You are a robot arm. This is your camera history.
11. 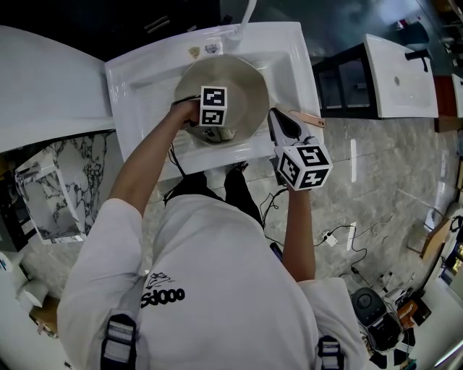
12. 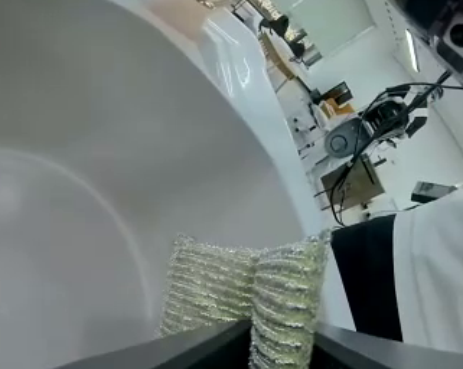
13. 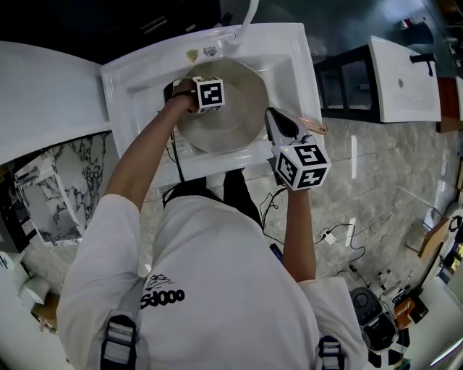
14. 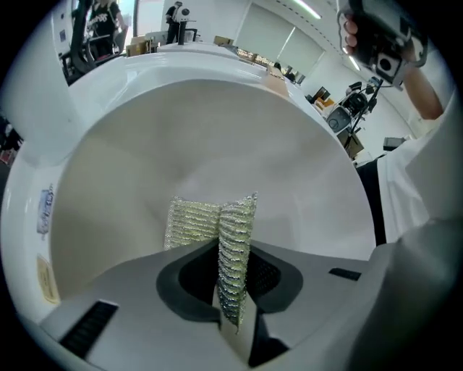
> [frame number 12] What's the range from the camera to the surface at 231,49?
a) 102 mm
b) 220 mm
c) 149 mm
b) 220 mm
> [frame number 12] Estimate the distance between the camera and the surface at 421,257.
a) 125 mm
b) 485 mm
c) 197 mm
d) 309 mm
c) 197 mm
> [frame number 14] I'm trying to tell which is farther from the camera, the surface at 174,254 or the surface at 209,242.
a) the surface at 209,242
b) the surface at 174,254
a) the surface at 209,242
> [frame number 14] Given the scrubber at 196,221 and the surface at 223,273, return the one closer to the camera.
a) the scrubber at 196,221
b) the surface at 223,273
b) the surface at 223,273
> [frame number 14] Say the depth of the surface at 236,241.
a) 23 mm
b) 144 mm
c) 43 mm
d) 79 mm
d) 79 mm
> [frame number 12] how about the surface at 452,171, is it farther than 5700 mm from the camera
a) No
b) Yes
a) No
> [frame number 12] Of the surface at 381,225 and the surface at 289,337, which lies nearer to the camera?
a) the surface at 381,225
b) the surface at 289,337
b) the surface at 289,337
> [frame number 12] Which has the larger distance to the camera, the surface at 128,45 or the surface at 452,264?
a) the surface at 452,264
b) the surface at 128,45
a) the surface at 452,264
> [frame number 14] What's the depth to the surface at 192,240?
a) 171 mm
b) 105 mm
b) 105 mm
